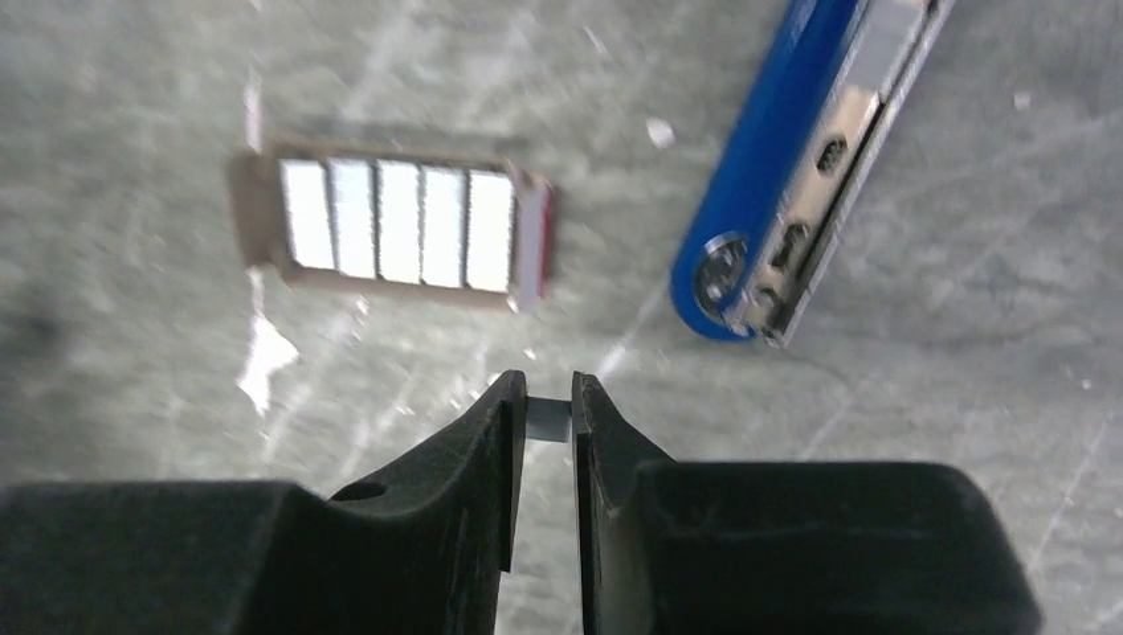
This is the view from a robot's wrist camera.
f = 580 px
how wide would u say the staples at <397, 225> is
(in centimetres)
4.4 centimetres
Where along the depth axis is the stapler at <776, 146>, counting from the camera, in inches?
6.0 inches
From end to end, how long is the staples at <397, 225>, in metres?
0.096 metres
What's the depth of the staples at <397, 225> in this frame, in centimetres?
17.0 centimetres
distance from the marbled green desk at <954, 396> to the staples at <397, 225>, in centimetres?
18.6 centimetres
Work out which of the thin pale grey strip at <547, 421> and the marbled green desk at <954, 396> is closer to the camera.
the thin pale grey strip
